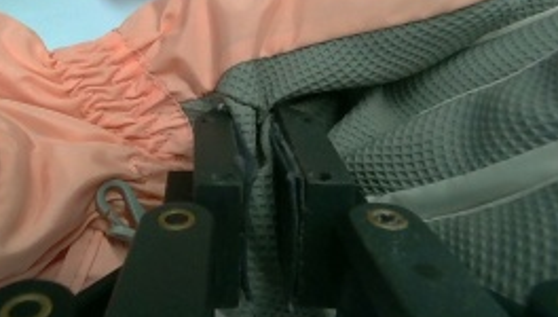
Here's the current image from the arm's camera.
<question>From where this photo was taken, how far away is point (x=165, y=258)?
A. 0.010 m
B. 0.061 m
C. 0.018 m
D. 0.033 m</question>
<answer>B</answer>
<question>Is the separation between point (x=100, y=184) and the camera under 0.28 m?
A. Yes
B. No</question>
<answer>A</answer>
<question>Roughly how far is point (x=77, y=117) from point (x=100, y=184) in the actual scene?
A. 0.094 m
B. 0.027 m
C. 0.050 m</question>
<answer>B</answer>
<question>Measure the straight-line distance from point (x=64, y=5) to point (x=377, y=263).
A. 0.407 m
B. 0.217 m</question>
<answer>B</answer>
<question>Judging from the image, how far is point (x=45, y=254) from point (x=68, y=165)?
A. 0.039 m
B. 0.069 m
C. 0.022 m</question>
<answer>C</answer>
